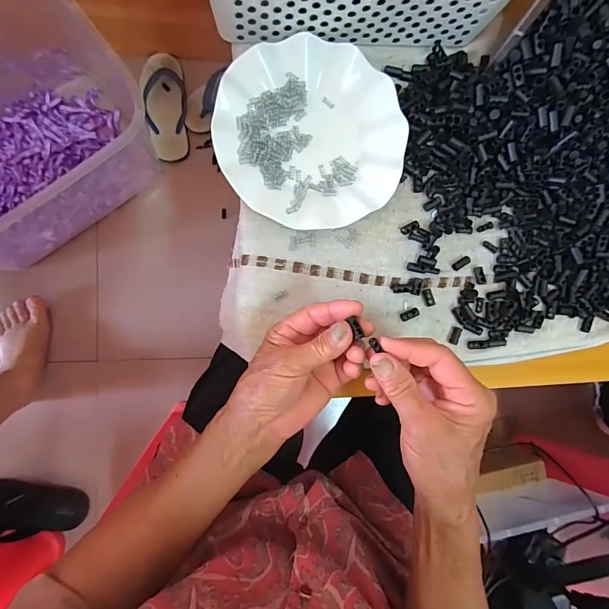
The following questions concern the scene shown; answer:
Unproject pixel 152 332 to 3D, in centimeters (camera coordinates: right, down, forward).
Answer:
(-35.5, 6.4, 87.0)

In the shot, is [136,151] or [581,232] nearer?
[581,232]

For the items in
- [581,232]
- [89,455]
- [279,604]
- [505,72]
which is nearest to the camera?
[279,604]

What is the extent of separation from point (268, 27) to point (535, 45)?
0.794 feet

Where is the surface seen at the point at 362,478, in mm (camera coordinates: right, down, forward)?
(67, 199, 426)

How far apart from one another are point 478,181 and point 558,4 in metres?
0.148

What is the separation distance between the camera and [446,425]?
0.260m

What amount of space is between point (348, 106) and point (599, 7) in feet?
0.749

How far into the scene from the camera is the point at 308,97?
37.5cm

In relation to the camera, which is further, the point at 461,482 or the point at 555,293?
the point at 555,293

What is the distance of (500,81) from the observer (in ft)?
1.158

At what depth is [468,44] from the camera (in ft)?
1.279

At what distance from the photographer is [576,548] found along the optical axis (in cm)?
65.2

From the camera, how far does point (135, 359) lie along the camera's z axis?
0.848 meters

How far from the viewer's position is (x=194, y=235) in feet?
2.906

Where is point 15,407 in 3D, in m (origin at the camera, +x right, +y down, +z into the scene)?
(-0.526, 0.187, 0.679)

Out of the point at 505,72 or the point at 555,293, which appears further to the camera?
the point at 555,293

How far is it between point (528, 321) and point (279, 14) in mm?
388

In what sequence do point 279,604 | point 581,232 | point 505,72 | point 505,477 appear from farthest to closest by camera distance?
point 505,477
point 581,232
point 505,72
point 279,604

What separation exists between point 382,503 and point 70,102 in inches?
37.18

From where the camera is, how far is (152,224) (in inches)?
33.01

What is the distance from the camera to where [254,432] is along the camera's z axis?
0.976 ft

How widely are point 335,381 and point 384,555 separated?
0.769 feet
